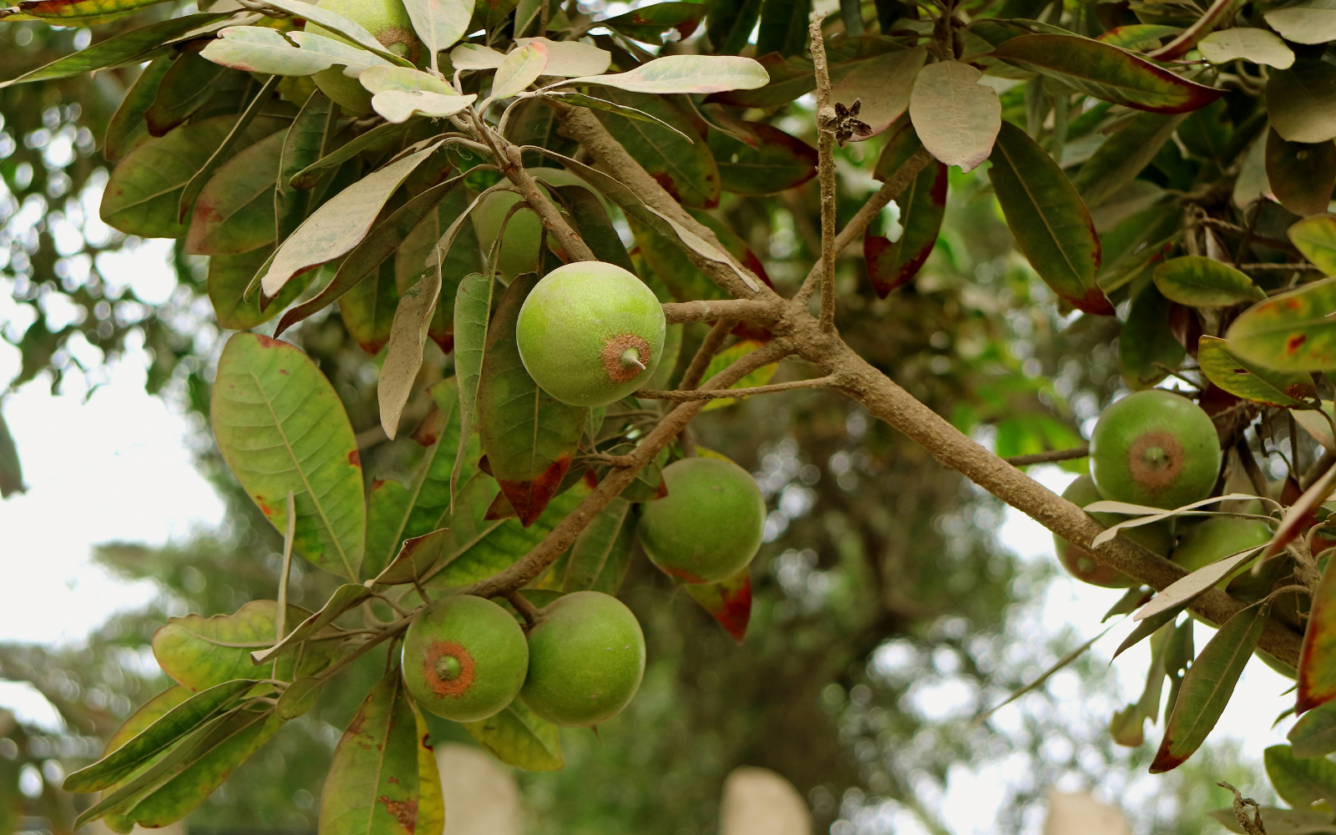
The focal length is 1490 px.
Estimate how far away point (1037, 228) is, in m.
0.52
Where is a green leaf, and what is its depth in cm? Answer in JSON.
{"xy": [290, 447], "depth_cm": 49.9}
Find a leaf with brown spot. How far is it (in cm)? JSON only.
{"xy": [523, 417], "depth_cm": 44.6}
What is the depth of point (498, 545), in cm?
51.7
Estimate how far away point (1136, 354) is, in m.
0.61
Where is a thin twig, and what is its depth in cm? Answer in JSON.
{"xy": [825, 171], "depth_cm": 41.9}
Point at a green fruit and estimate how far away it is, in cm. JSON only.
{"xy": [591, 333], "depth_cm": 40.3}
